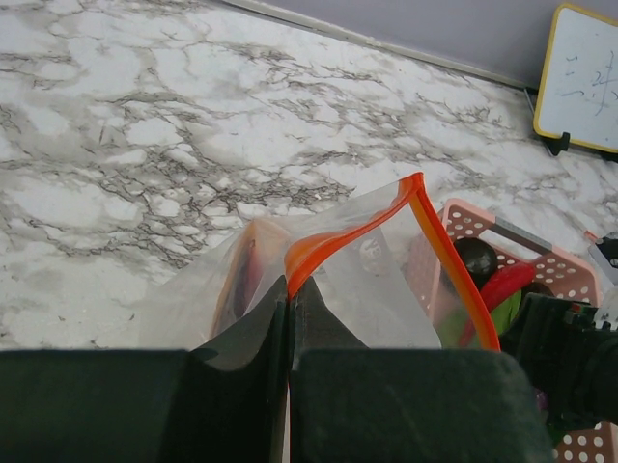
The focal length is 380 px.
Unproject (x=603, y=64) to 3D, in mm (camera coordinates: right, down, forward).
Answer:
(501, -298, 647)

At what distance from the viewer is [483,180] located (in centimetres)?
56.9

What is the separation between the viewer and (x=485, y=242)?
43.3cm

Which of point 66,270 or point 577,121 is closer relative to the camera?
point 66,270

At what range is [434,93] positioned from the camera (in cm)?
62.5

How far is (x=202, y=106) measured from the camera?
46.1cm

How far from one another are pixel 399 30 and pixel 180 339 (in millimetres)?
601

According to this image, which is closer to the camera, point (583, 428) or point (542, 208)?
point (583, 428)

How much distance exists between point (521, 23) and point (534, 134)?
188 millimetres

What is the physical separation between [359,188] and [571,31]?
478 millimetres

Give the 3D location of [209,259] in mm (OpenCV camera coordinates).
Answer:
(-103, 23, 378)

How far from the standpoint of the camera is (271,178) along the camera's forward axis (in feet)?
1.473

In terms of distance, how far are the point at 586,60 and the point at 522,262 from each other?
1.449 feet

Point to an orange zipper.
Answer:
[439,255]

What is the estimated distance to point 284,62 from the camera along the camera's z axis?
541 millimetres

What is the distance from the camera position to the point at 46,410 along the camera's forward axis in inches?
1.18

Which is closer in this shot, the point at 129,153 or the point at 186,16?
the point at 129,153

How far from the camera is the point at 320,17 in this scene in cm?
61.4
